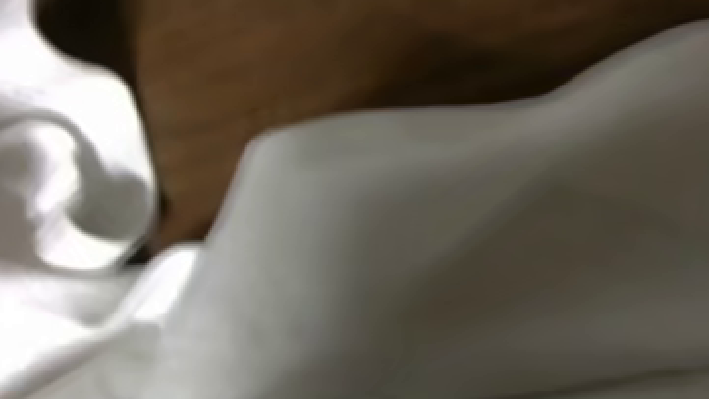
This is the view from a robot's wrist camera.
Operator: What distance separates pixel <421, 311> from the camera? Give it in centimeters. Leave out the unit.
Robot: 10.5
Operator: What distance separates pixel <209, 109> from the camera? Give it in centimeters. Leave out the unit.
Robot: 12.9
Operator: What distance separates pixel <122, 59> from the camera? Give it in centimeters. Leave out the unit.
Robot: 14.1
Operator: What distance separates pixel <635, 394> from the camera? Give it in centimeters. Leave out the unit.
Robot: 9.4
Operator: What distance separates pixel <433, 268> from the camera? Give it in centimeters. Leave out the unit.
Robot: 10.5
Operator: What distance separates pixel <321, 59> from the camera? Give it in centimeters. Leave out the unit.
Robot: 12.0
